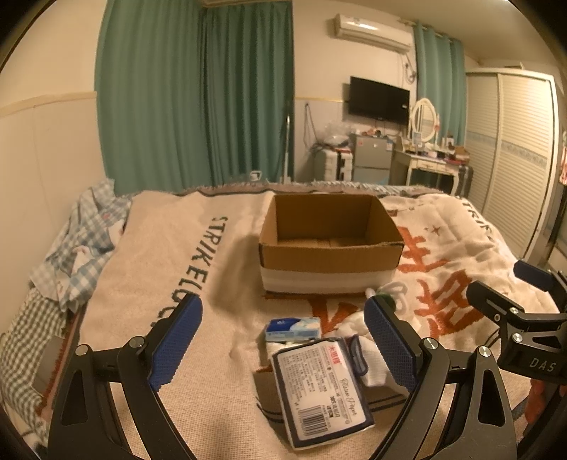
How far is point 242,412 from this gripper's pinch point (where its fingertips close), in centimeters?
13.2

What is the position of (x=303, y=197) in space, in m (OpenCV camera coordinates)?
(0.047, -0.082, 0.443)

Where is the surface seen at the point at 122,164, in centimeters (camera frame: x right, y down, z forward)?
(-80.3, -37.4, 84.6)

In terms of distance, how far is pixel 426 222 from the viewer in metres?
0.476

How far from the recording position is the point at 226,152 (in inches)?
85.32

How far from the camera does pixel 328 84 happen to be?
1.793 meters

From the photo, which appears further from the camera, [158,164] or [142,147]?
[158,164]

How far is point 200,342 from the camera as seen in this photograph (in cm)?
24.4

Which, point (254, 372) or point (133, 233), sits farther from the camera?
point (133, 233)

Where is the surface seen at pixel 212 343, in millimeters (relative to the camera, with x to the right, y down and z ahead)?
(-92, 140, 258)

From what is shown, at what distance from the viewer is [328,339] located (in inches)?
8.32

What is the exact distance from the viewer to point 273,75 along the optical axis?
1.778 m

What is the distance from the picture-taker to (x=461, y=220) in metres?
0.409

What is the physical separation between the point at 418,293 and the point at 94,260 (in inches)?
23.86

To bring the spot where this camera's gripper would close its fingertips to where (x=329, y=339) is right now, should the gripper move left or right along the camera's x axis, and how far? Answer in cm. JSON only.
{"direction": "right", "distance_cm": 5.2}

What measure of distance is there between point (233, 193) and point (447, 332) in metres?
0.673

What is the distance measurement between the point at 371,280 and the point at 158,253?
0.373m

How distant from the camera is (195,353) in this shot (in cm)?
21.7

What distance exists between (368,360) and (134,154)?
4.260ft

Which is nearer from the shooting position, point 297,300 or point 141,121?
point 297,300

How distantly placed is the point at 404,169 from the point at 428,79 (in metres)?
1.260

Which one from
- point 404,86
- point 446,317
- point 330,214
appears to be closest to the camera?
point 446,317

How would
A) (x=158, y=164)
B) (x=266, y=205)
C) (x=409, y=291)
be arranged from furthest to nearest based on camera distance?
(x=158, y=164)
(x=266, y=205)
(x=409, y=291)

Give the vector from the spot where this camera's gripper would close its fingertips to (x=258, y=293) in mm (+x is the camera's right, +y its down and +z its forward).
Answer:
(-38, 61, 236)

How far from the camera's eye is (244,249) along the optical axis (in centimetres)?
46.0

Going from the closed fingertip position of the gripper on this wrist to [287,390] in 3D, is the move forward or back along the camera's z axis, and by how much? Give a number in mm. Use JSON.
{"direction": "forward", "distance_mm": 49}

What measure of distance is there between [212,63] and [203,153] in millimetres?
996
